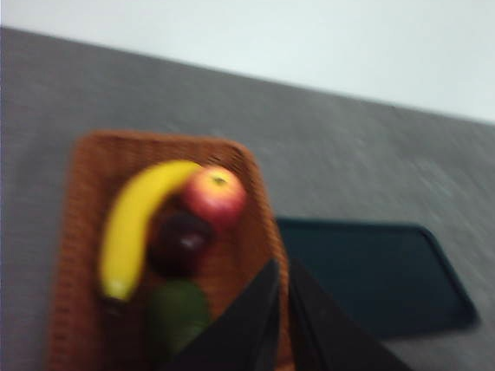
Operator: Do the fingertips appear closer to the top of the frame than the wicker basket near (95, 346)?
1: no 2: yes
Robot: 2
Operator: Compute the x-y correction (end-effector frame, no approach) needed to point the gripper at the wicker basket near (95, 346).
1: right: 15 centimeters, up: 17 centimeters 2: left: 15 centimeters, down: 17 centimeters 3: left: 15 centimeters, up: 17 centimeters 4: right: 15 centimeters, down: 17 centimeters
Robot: 2
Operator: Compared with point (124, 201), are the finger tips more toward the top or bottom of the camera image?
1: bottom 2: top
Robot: 1
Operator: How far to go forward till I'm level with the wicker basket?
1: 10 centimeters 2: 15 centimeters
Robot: 2
